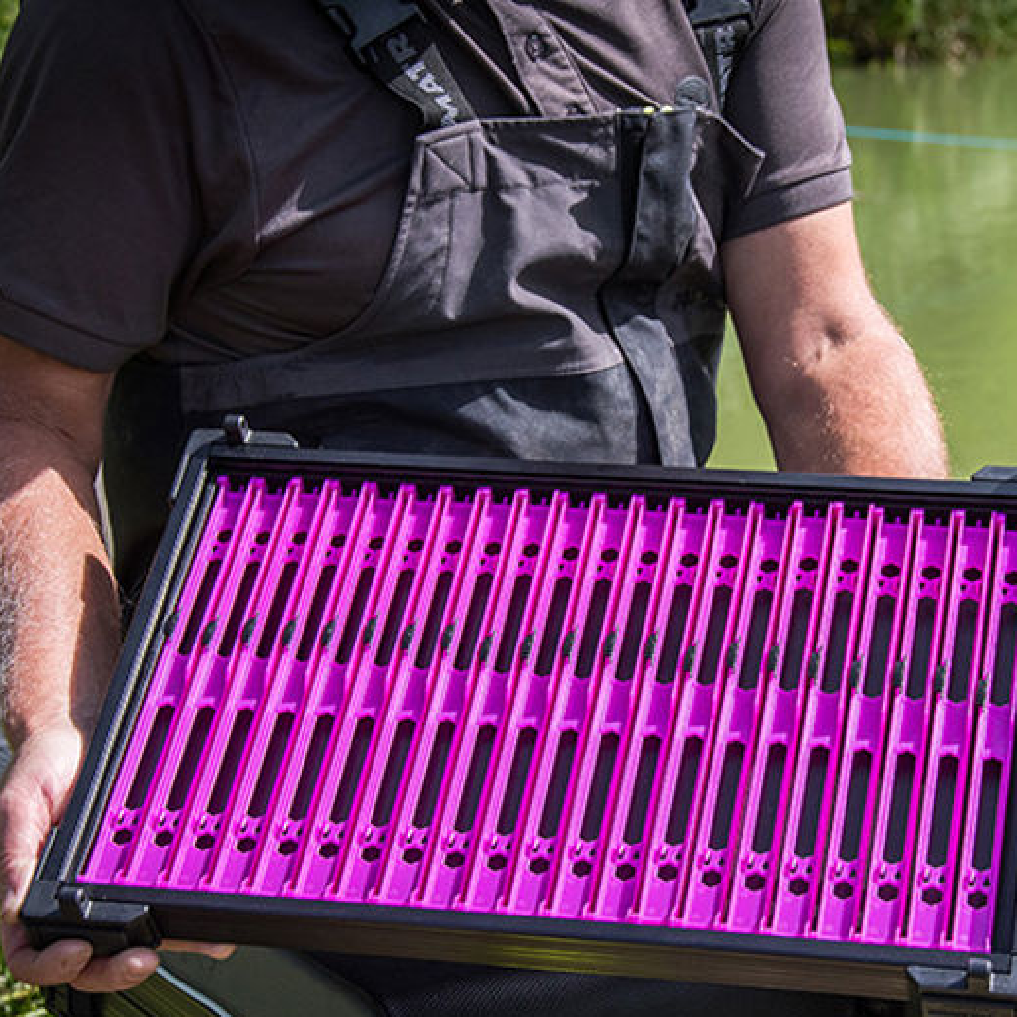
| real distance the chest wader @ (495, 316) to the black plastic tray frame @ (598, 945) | 561 mm |
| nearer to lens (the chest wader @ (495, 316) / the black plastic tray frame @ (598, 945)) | The black plastic tray frame |
